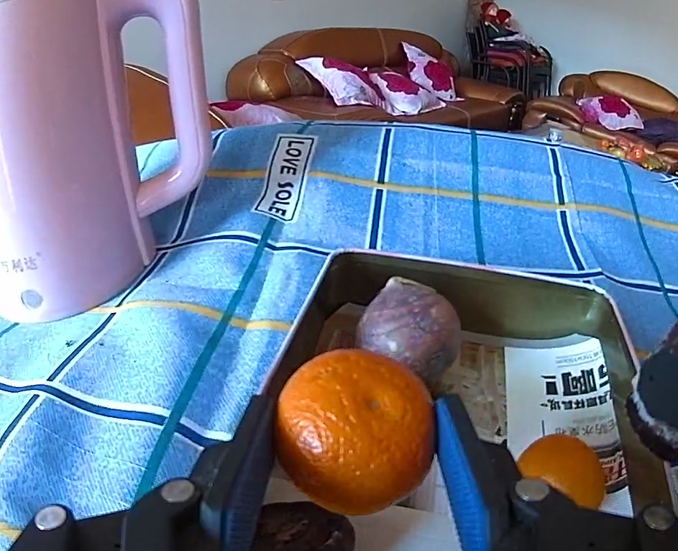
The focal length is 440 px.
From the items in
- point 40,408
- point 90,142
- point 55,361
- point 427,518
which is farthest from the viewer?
point 90,142

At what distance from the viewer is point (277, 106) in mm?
2072

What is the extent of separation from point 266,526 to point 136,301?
182 mm

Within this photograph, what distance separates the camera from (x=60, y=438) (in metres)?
0.161

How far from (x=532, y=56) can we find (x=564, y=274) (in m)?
3.865

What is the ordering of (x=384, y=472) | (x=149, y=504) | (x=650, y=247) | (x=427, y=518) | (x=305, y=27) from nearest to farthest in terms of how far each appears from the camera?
(x=149, y=504), (x=384, y=472), (x=427, y=518), (x=650, y=247), (x=305, y=27)

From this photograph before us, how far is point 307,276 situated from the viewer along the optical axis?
11.04 inches

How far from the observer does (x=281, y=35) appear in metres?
2.447

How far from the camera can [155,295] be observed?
0.854 feet

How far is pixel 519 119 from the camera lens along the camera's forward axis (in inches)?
123.45

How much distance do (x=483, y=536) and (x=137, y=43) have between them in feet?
7.838

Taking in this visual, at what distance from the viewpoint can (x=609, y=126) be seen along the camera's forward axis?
265.6cm

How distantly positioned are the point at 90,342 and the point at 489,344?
22.6 centimetres

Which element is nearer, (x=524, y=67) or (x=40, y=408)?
(x=40, y=408)

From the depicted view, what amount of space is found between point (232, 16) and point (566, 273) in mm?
2513

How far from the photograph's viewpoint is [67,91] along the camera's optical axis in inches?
8.05

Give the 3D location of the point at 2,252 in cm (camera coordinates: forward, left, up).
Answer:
(21.8, 21.3, 1.7)

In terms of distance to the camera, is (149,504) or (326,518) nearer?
(149,504)

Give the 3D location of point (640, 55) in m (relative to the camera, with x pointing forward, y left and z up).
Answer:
(2.903, -2.684, 2.035)

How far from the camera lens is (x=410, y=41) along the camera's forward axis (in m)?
2.942

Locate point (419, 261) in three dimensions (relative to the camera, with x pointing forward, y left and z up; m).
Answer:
(0.223, -0.041, 0.007)

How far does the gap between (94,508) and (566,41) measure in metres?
4.521
